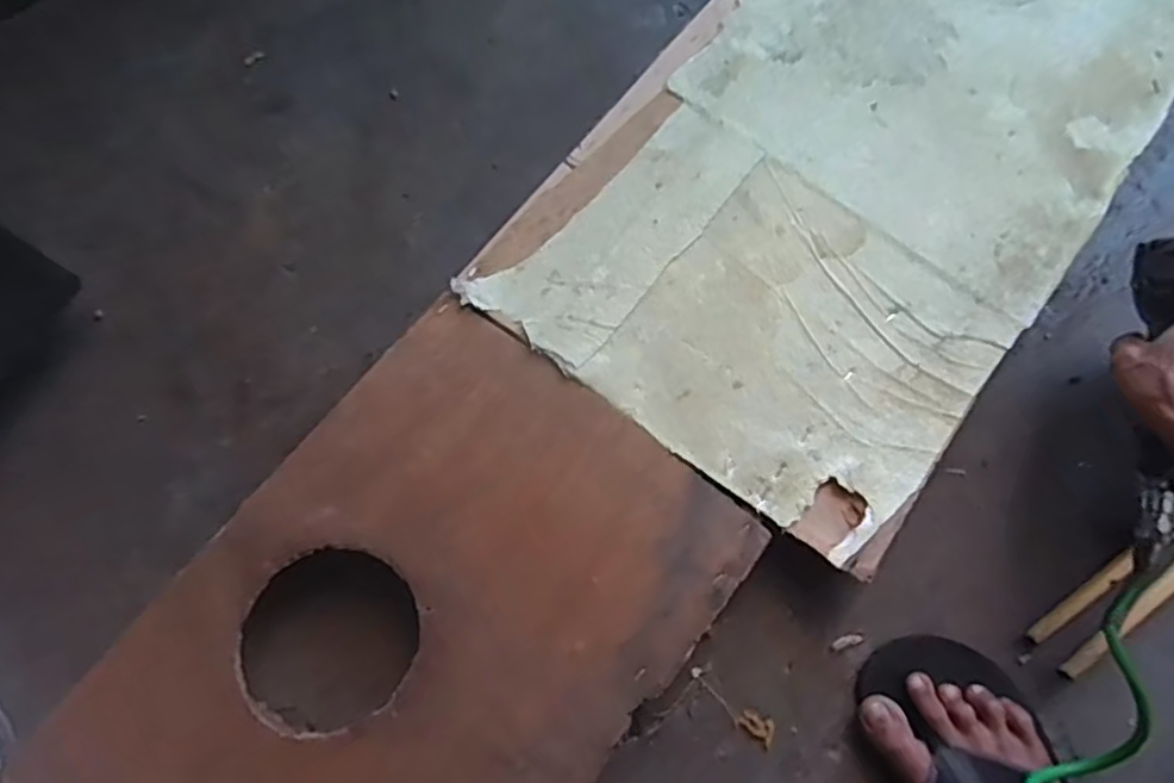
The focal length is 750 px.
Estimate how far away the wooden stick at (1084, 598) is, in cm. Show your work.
Opposite edges: (1029, 643), (1132, 557)
Physical span ~ 10.6 cm
Span in the image = sqrt((1132 - 1029)**2 + (643 - 557)**2) = 134 px
Distance from the camera = focal length * physical span / span in the image = 750 * 10.6 / 134 = 59.3 cm
